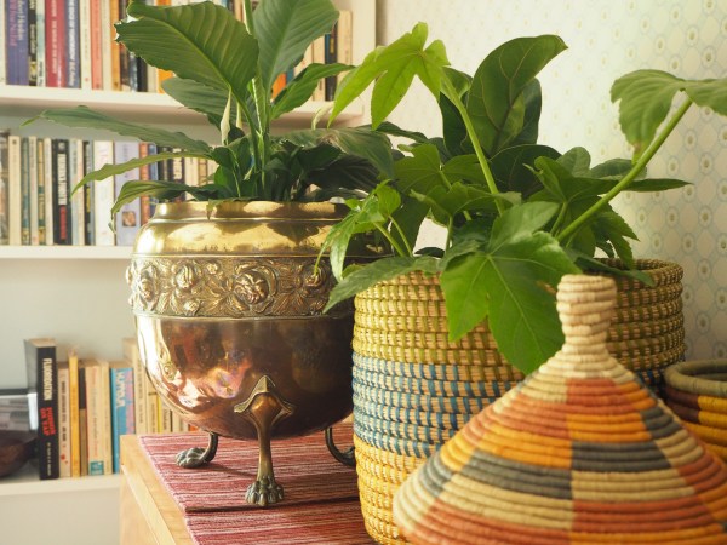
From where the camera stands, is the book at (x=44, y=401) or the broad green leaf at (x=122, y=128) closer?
Should be the broad green leaf.

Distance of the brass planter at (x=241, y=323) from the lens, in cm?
118.0 centimetres, roughly.

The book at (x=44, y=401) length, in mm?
Looks like 222 millimetres.

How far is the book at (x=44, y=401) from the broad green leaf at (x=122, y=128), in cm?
Close to 106.4 centimetres.

